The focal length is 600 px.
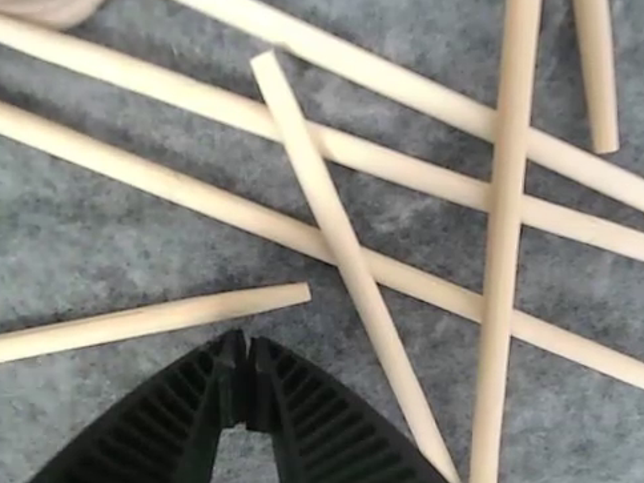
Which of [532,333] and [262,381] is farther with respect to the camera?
[532,333]

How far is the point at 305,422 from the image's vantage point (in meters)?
0.097

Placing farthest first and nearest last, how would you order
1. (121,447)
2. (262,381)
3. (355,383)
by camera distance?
(355,383), (262,381), (121,447)

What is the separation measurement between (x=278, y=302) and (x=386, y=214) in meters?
0.028

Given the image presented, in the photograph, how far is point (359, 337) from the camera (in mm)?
128

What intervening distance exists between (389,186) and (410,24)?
3.1 centimetres

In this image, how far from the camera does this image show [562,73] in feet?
0.403

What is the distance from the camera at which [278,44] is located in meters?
0.111

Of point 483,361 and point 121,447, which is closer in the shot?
point 121,447

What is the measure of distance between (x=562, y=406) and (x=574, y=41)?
78 mm

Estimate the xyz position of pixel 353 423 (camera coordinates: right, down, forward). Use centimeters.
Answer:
(0.5, 2.9, 9.6)

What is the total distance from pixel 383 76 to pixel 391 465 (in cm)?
6.8

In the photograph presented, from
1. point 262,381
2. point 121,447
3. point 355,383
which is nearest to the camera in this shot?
point 121,447

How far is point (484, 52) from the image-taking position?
0.119 metres

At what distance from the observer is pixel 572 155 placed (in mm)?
124

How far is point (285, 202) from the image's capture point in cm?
11.9

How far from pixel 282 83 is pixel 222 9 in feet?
0.053

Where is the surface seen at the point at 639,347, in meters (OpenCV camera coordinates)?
(0.070, 0.024, 0.140)

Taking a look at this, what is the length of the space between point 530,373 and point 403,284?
3.8 cm

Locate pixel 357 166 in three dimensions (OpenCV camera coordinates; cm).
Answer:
(0.7, -1.4, 11.7)

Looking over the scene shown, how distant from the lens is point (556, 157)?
0.124m

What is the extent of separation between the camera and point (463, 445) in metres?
0.139
